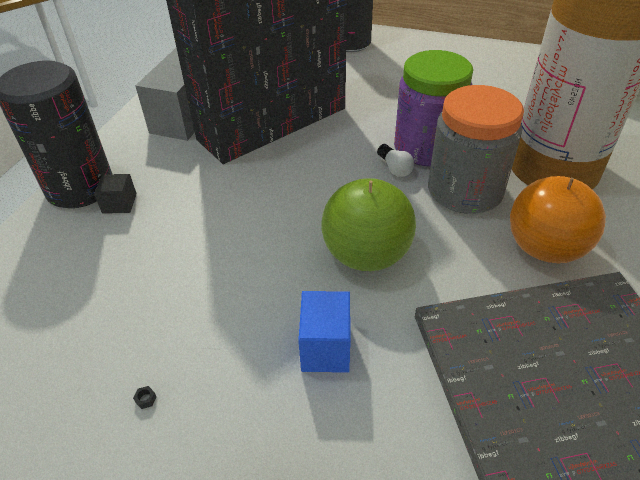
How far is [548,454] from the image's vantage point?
0.346m

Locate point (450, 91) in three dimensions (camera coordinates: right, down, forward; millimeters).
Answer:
(118, -134, 504)

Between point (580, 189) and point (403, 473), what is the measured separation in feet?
0.840

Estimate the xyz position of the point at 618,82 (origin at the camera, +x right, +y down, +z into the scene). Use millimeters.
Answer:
(240, -126, 447)

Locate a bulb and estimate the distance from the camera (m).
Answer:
(396, 160), 0.540 m

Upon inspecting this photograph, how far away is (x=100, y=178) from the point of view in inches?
20.54

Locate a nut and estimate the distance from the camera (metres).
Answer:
[143,392], 0.391 metres

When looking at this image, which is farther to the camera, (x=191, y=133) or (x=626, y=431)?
(x=191, y=133)

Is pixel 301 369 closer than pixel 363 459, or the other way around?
pixel 363 459

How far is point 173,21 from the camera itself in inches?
19.99

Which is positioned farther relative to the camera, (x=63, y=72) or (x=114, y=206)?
(x=114, y=206)

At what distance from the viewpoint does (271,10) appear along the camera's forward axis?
0.508 metres

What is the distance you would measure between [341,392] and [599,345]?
0.619 ft

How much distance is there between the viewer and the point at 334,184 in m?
0.551

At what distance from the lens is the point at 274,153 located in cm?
58.8

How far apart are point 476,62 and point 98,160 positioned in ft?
1.567

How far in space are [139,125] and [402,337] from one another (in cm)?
39.5

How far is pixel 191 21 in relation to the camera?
1.564 ft

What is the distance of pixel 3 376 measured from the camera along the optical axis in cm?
40.7
